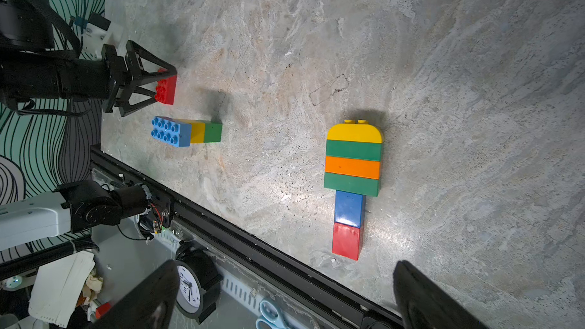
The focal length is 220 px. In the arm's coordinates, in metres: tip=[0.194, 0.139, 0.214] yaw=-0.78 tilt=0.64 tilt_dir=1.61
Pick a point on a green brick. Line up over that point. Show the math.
Green brick: pixel (361, 186)
Going straight down, the gripper lands at: (357, 191)
Error right in the image ≈ 0.004 m
Error up in the image ≈ 0.006 m
Image right, in the arm's axes = (cos(yaw), sin(yaw)) = (cos(-0.78), sin(-0.78)) = (0.711, -0.703)
Image up, in the arm's axes = (-sin(yaw), cos(yaw)) = (0.703, 0.711)
Move = error right × image right + error up × image up = 0.004 × (0.711, -0.703) + 0.006 × (0.703, 0.711) = (0.007, 0.001) m
Target = tip + move = (0.194, 0.139) + (0.007, 0.001) = (0.201, 0.140) m
Distance to move = √(0.007² + 0.001²) = 0.007 m
Lined up before moving (within 0.02 m)? 0.007 < 0.02, so yes
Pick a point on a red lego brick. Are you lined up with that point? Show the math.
Red lego brick: pixel (346, 235)
Going straight down, the gripper lands at: (357, 191)
Error right in the image ≈ -0.013 m
Error up in the image ≈ -0.052 m
Image right, in the arm's axes = (cos(yaw), sin(yaw)) = (cos(-0.78), sin(-0.78)) = (0.711, -0.703)
Image up, in the arm's axes = (-sin(yaw), cos(yaw)) = (0.703, 0.711)
Move = error right × image right + error up × image up = -0.013 × (0.711, -0.703) + (-0.052) × (0.703, 0.711) = (-0.046, -0.028) m
Target = tip + move = (0.194, 0.139) + (-0.046, -0.028) = (0.148, 0.111) m
Distance to move = √((-0.046)² + (-0.028)²) = 0.054 m
Lined up (within 0.02 m)? 0.054 ≥ 0.02, so no
